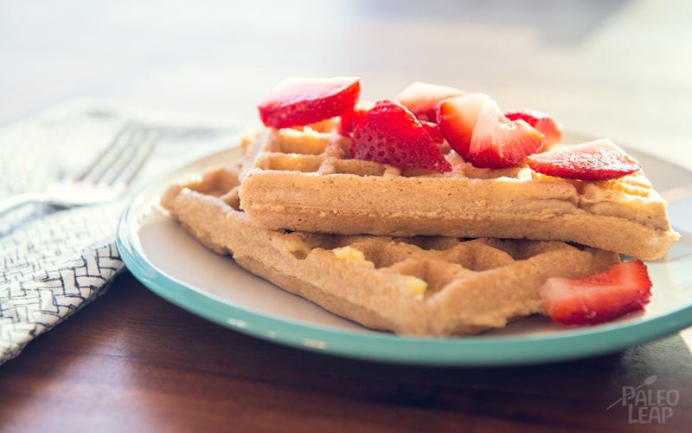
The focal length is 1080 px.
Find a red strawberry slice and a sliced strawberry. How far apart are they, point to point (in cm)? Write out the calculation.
Red strawberry slice: at (586, 161), depth ≈ 32.6 cm
Sliced strawberry: at (598, 294), depth ≈ 29.6 cm
Difference across the image ≈ 3.8 cm
Depth difference = 32.6 − 29.6 = 3.0 cm
Total distance = √(difference across the image² + depth difference²) = √(3.8² + 3.0²) = 4.8 cm
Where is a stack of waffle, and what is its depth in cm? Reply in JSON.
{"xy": [411, 229], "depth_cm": 33.0}
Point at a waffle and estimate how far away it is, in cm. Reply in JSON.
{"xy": [382, 267], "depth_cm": 32.2}
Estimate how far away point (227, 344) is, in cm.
31.4
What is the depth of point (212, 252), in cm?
35.7
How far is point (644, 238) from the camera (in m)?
0.318
